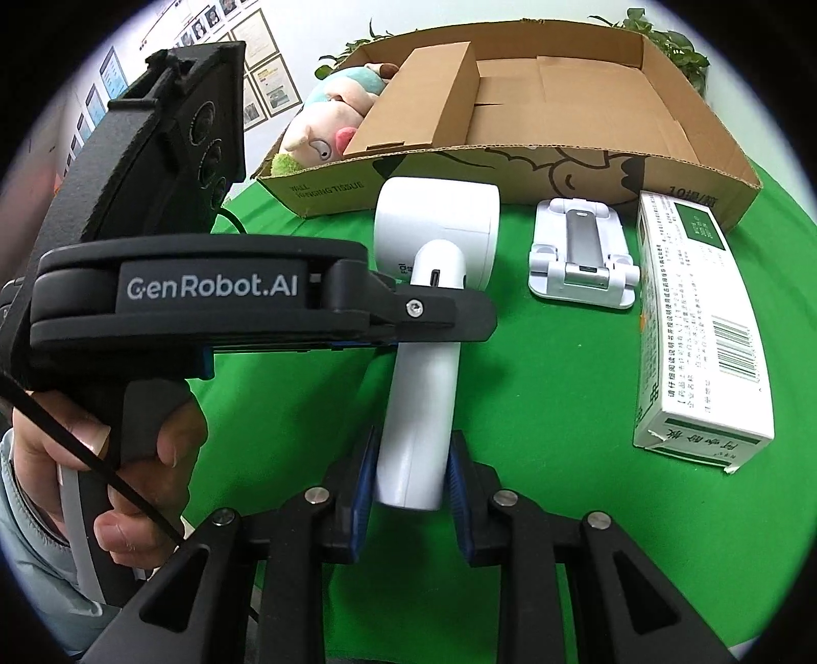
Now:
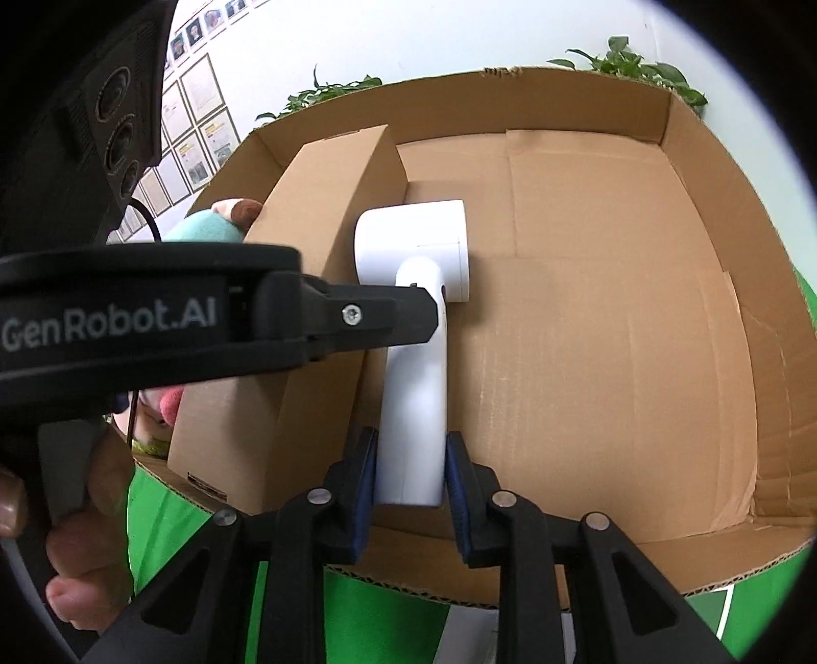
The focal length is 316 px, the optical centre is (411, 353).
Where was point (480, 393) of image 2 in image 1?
[536, 140]
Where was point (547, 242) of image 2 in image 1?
[562, 98]
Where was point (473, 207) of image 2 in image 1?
[521, 86]
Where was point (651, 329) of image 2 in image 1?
[620, 128]
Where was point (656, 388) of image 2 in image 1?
[625, 145]
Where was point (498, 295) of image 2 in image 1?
[539, 113]
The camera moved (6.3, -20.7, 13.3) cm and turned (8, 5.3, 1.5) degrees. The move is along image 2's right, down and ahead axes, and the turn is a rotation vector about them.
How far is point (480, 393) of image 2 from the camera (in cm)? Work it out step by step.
Match in image 1: (536, 140)
Lens distortion: too large to triangulate
Depth ≈ 16.1 cm
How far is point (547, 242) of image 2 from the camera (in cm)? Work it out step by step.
Match in image 1: (562, 98)
Lens distortion: too large to triangulate
Depth ≈ 18.6 cm
